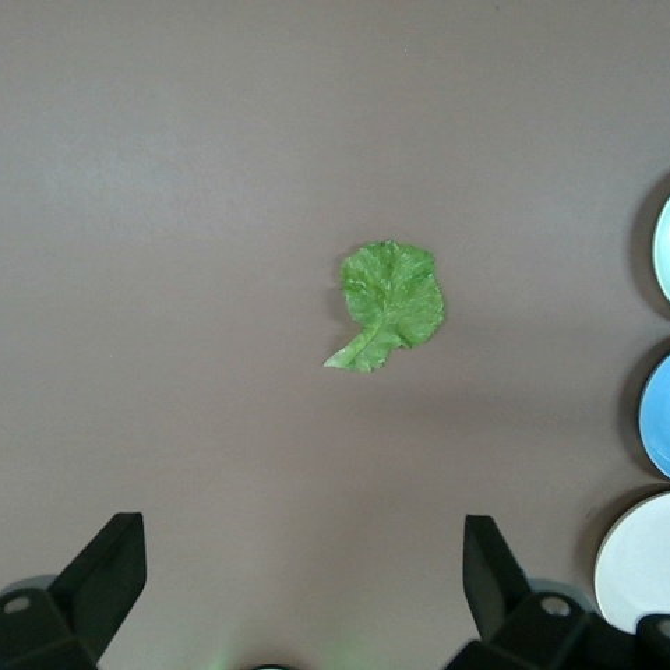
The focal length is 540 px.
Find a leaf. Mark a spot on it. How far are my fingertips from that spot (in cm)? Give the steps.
Where the fingertips would meet: at (304, 545), depth ≈ 16.4 cm
Leaf: at (387, 279), depth ≈ 61.1 cm
Forward = object depth - fingertip depth = 61.1 - 16.4 = 44.7 cm
Right of the fingertips ≈ 6.6 cm
Down from the fingertips ≈ -13.1 cm
Distance = sqrt(forward^2 + right^2 + down^2) = sqrt(44.7^2 + 6.6^2 + (-13.1)^2) = 47.0 cm
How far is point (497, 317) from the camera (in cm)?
63.5
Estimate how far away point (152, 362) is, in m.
0.633
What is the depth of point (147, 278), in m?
0.615
